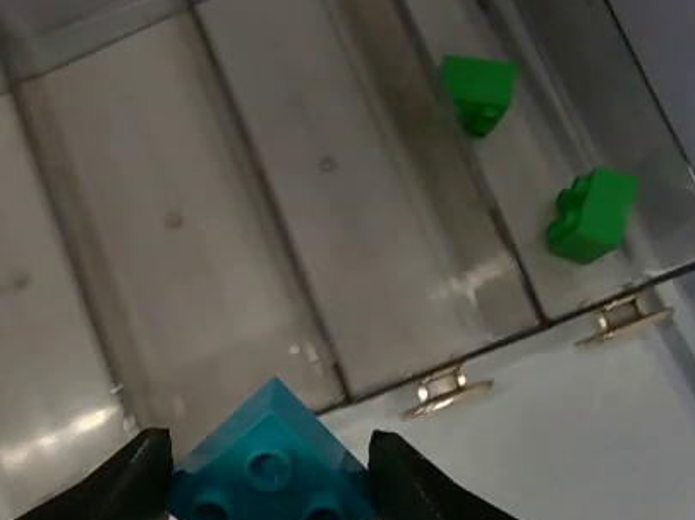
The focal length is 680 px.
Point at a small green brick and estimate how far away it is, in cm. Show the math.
Position in the image: (586, 232)
Opposite edges: (577, 263), (603, 169)
Apparent size = √((603 - 577)² + (263 - 169)²) = 98 px
True size ≈ 4.3 cm
Distance from the camera = focal length · true size / apparent size = 680 · 4.3 / 98 = 29.8 cm
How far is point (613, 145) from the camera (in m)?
0.323
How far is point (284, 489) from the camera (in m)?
0.130
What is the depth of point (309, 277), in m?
0.319
